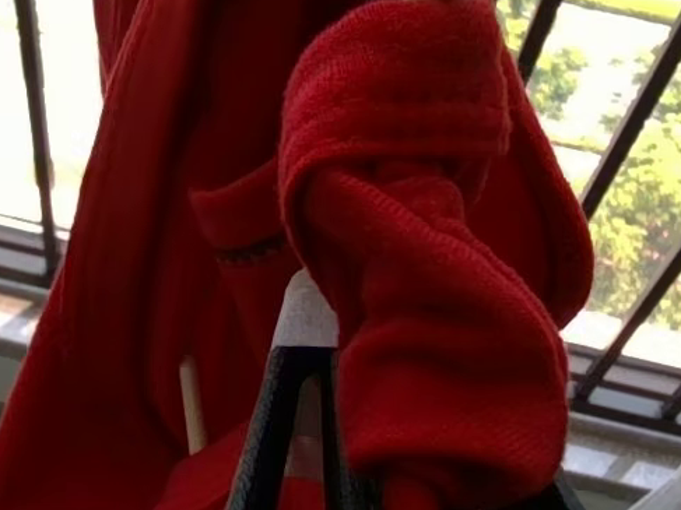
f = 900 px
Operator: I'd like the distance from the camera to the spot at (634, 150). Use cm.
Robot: 97.5cm
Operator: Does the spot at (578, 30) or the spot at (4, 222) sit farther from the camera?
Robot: the spot at (4, 222)
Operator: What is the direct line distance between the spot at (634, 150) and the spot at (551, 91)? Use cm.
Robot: 11.7cm
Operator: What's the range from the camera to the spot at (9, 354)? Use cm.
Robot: 118.0cm
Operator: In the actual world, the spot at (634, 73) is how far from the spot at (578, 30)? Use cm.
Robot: 7.5cm
